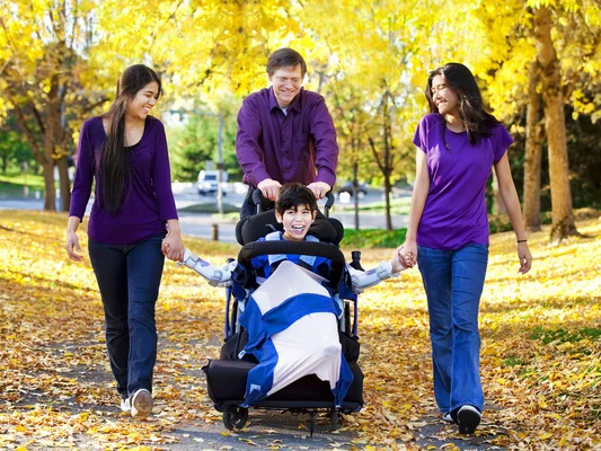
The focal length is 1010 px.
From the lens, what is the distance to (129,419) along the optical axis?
6.27m

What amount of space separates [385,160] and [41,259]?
2021 cm

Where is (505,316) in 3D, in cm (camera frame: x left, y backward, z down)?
(-235, -1162, 104)

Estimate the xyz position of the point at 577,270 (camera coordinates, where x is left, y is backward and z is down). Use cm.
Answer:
(-422, -1545, 68)

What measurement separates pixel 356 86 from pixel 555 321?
1820 cm

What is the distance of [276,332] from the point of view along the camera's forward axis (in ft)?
19.3

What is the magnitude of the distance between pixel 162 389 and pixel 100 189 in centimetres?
197

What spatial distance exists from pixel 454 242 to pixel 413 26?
39.9 feet

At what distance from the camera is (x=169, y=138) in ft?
200

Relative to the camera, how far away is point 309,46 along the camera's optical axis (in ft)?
61.6

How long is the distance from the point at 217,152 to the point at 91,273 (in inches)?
1910

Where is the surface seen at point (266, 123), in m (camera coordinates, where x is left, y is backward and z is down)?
(0.23, -6.81, -0.69)

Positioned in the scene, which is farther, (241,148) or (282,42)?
(282,42)

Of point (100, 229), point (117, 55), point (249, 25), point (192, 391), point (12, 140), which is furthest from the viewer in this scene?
point (12, 140)

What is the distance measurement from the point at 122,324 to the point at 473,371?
2.21 meters

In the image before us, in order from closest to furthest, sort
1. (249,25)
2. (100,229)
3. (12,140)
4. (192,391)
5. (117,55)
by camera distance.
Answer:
1. (100,229)
2. (192,391)
3. (249,25)
4. (117,55)
5. (12,140)

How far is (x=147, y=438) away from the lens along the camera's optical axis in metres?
5.77

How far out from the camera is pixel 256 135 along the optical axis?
678cm

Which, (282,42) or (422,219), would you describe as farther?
(282,42)

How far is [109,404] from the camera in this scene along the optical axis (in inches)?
268

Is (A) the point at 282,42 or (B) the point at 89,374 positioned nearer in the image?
(B) the point at 89,374

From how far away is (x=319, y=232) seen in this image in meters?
6.33

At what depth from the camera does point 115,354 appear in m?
6.48
